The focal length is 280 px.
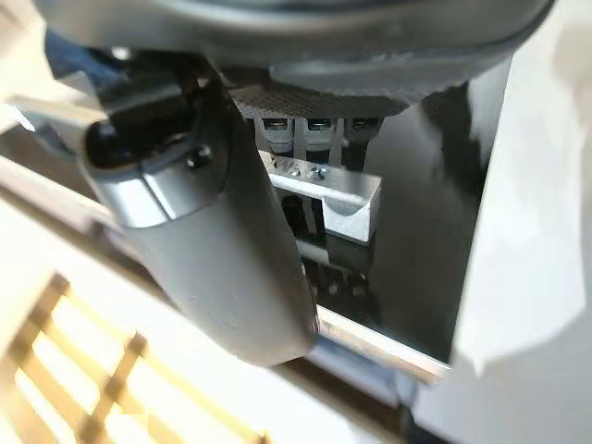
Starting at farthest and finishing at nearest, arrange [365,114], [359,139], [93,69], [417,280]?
[417,280] > [359,139] > [365,114] > [93,69]

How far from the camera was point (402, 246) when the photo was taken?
0.743 ft

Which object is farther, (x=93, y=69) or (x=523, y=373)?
(x=523, y=373)

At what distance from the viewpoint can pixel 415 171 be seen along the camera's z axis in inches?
10.32

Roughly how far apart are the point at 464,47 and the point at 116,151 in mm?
64

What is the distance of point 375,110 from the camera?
0.244ft

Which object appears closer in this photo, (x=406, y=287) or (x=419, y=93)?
(x=419, y=93)

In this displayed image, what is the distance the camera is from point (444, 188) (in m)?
0.250

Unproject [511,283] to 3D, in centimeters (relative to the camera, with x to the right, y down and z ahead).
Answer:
(22.6, 5.5, 29.5)

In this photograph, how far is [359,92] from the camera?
59 mm

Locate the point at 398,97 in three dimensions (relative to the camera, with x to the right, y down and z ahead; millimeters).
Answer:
(23, -30, 64)

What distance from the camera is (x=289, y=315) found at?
9.5 cm

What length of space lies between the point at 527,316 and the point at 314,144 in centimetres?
28.7

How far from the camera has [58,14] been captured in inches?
1.78

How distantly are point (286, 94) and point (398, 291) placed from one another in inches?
7.38

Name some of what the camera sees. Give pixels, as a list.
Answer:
- handle bar (319, 190)

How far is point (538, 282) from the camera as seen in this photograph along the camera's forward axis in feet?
0.951
